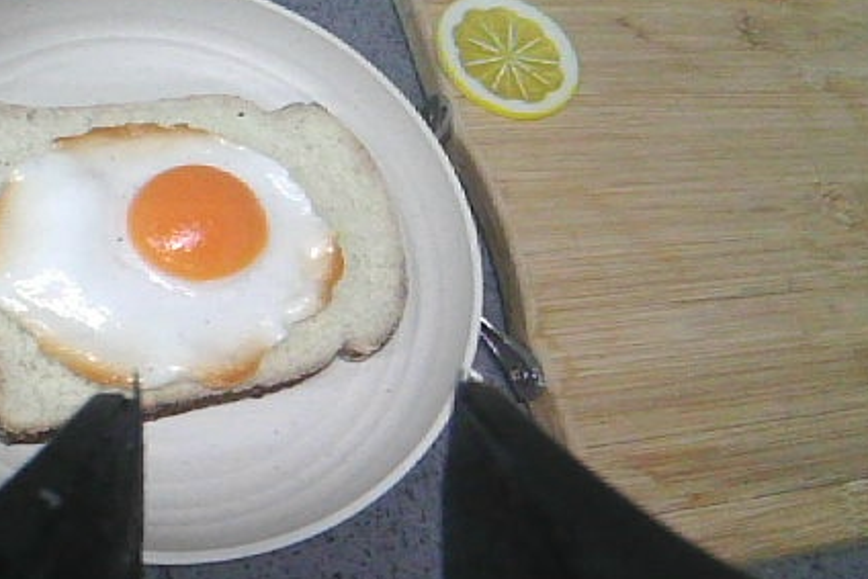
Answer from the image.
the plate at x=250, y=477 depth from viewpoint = 11.3 inches.
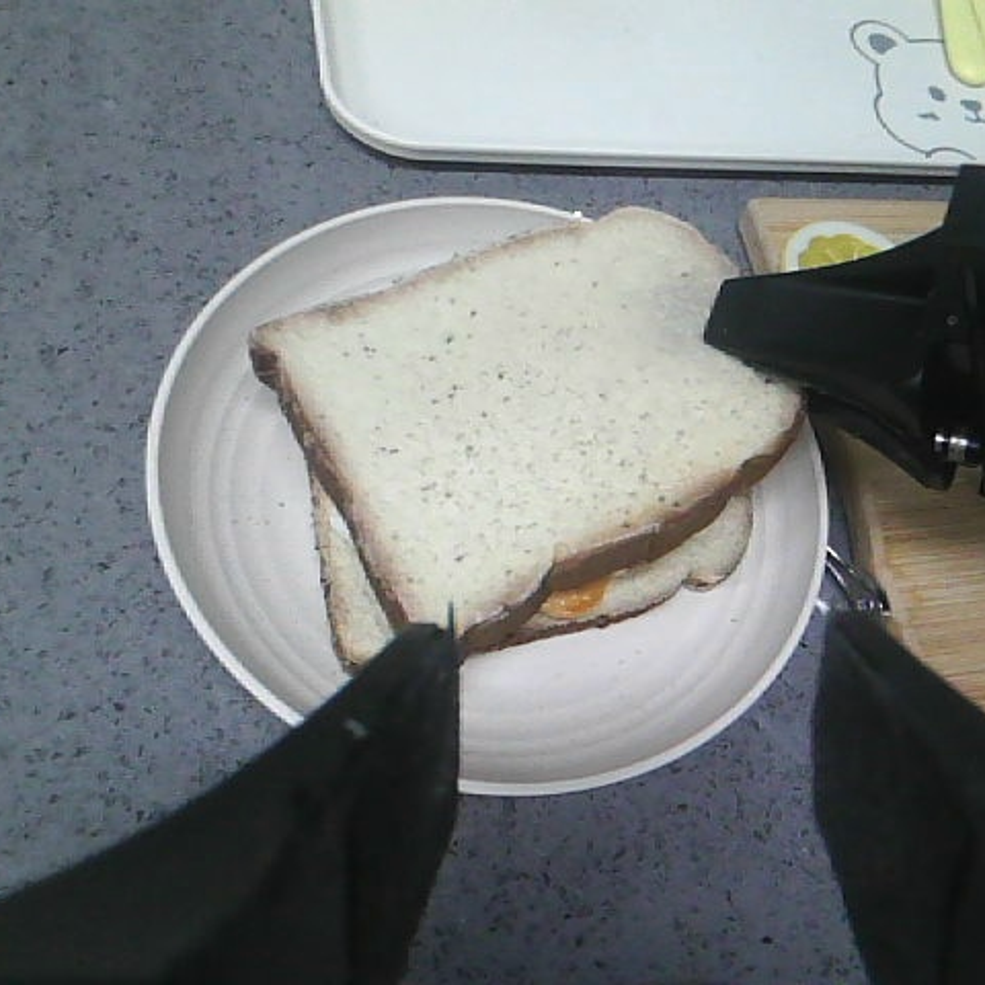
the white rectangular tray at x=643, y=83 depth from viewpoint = 17.1 inches.
